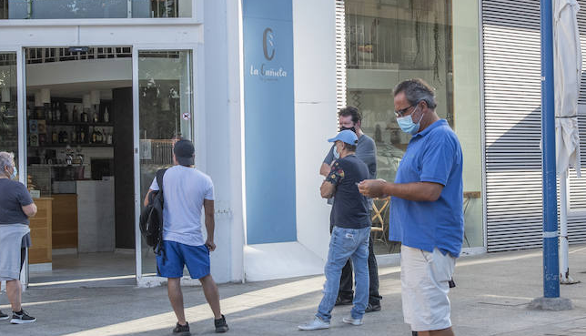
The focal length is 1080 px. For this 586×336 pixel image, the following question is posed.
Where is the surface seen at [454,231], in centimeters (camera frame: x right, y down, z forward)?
(94, 37, 625)

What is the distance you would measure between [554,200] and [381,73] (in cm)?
489

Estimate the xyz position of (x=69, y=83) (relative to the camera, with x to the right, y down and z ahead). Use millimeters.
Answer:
(-3206, -1216, 15712)

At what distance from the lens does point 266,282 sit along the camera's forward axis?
1305cm

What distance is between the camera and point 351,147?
9.68 meters

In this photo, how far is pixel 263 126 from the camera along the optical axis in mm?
13543

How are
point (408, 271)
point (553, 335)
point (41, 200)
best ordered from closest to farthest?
point (408, 271)
point (553, 335)
point (41, 200)

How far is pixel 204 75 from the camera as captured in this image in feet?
42.6

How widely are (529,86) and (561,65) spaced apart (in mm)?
5683

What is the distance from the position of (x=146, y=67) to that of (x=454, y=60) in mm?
5412

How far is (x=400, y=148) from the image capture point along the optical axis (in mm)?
15422

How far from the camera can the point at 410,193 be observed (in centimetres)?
611

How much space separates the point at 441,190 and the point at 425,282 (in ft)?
1.76

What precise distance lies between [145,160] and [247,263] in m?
1.75

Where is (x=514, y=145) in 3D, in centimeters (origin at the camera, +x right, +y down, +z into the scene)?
(350, -36, 1699)

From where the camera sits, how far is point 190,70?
13.0 meters

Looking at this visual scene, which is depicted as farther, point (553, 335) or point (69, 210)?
point (69, 210)

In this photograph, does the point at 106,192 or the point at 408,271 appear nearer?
the point at 408,271

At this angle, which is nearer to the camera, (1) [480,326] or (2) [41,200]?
(1) [480,326]

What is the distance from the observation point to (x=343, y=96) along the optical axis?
47.0 feet

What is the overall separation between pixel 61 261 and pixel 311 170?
14.5 ft

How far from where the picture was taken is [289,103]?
13.8 metres

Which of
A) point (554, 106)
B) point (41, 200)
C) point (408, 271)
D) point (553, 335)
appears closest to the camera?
point (408, 271)
